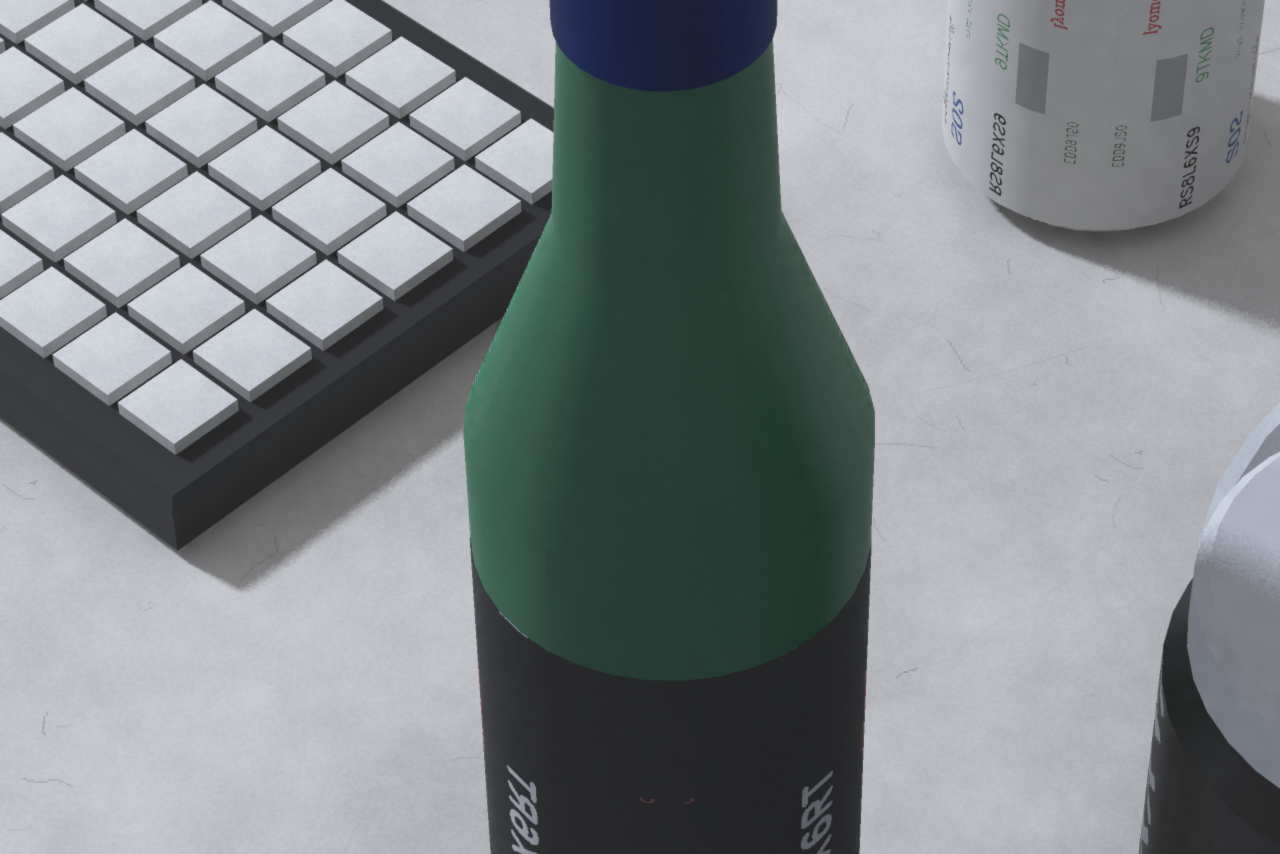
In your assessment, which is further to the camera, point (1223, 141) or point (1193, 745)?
point (1223, 141)

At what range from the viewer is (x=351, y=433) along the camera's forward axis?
77.5cm

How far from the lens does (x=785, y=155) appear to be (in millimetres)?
830

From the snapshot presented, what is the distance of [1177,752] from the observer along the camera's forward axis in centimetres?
55.2

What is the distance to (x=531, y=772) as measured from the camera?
60.7 centimetres

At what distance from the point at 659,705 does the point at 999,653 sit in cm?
16.4

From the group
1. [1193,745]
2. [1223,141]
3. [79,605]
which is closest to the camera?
[1193,745]

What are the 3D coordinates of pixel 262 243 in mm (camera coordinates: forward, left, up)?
(789, 74, 36)

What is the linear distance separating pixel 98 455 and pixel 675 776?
0.199m

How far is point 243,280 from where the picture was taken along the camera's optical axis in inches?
30.76

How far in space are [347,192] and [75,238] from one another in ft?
0.179

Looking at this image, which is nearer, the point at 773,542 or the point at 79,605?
the point at 773,542

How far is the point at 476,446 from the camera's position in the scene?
575 millimetres

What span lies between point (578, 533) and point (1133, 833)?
7.07 inches

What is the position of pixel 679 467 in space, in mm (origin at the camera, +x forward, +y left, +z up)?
(555, -5, -6)

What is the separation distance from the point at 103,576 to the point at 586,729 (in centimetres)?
18.5

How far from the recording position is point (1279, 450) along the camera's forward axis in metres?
0.738

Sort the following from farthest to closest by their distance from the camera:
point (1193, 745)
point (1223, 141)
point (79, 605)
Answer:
point (1223, 141), point (79, 605), point (1193, 745)

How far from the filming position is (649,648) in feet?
1.881

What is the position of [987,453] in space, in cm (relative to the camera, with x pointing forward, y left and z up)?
(76.9, -6.7, -0.5)

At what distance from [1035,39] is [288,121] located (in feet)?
0.504

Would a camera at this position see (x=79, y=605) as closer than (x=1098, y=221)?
Yes

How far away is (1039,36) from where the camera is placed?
0.773 meters
